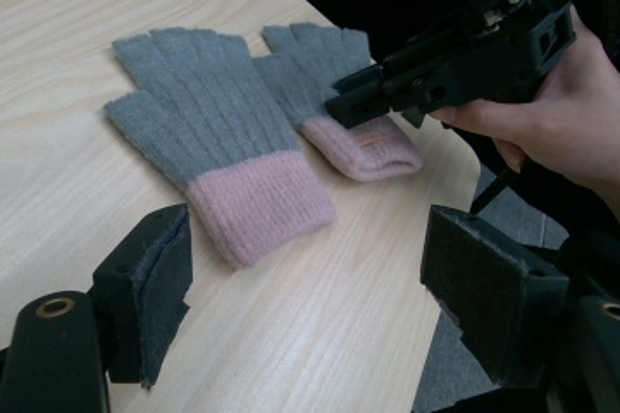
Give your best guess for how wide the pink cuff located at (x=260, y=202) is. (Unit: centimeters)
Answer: Maybe 5 centimeters.
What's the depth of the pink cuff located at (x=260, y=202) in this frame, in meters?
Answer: Approximately 0.20 meters.
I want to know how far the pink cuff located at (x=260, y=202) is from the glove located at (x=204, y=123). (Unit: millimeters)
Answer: Estimated: 59 millimeters.
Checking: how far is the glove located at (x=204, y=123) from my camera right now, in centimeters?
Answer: The depth is 22 centimeters.
